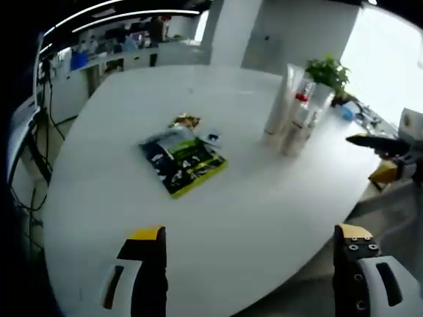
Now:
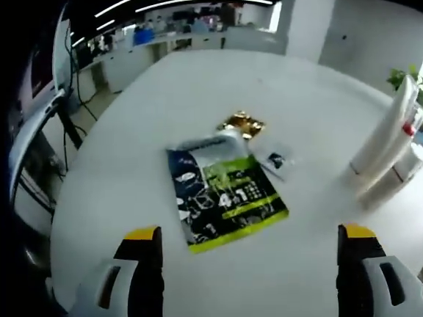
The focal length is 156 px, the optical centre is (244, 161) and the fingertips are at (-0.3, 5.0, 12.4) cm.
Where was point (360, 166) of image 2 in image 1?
[271, 128]
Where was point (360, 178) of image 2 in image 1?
[274, 137]
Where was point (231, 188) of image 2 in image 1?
[188, 156]
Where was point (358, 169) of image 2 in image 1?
[269, 131]
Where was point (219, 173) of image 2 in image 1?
[179, 150]
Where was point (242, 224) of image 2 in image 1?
[201, 174]
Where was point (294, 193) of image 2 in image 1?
[229, 153]
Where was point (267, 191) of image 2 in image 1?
[212, 154]
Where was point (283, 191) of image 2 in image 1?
[222, 152]
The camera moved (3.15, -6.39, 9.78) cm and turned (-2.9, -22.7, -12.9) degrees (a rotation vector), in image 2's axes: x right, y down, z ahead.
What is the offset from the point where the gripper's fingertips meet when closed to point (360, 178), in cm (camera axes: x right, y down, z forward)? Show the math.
Same point in image 1: (274, 137)
Lens distortion: too large to triangulate
Estimated depth ≈ 19.1 cm
Right of the camera ≈ 17.9 cm
Down from the camera ≈ 2.6 cm
Offset = (right, down, depth) - fingertips = (17.9, 2.6, 19.1) - (-0.3, 5.0, 12.4) = (18.2, -2.4, 6.7) cm
Is that point where the fingertips would close? no
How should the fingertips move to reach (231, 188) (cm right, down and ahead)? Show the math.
Same point in image 1: (188, 156)
Lens distortion: small
With the camera's turn undone = (188, 156) rotated by (2.9, 22.7, 12.9) degrees = (255, 144)
Disparity in y = 144 - 188 = -44 px
Pixels from centre = 144 - 161 = -17 px
Depth = (focal length × move down - pixels from centre × move ahead) / disparity = (156 × (-6.39) - (-17) × 9.78) / (-44) = (-996.84 - (-166.26)) / (-44) = -830.58 / (-44) = 18.9 cm
Right of the camera = (x - centre x) × depth / focal length = (231 - 244) × 18.9 / 156 = -1.6 cm
Down from the camera = (y - centre y) × depth / focal length = (188 - 161) × 18.9 / 156 = 3.3 cm
Offset = (right, down, depth) - fingertips = (-1.6, 3.3, 18.9) - (-0.3, 5.0, 12.4) = (-1.3, -1.7, 6.5) cm
Is that point where the fingertips would close? no
